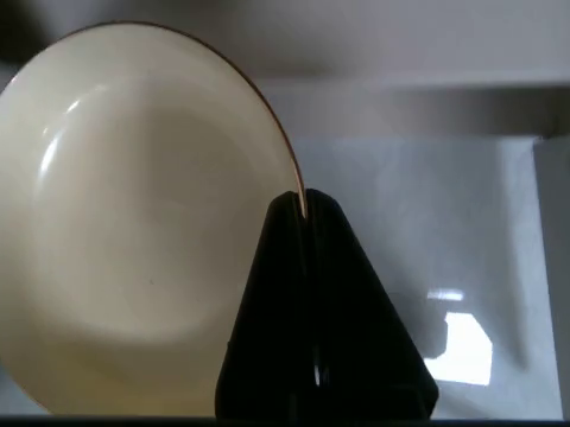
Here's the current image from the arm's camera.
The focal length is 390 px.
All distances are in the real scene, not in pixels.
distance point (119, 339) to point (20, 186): 9.1 centimeters
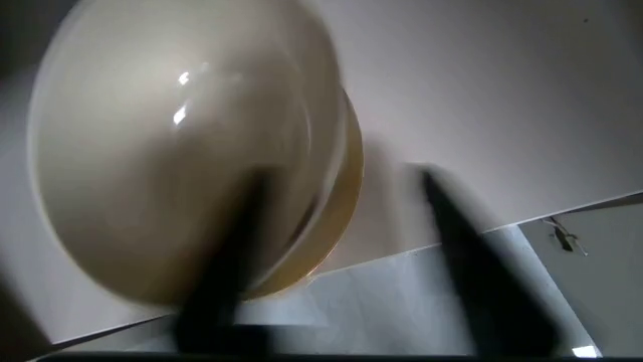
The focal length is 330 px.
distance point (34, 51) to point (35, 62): 1.1 centimeters
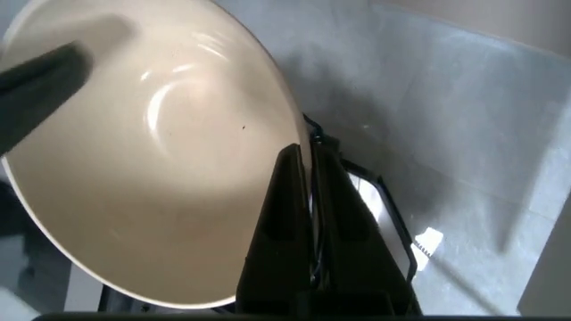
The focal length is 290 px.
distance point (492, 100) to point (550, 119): 8.9 centimeters
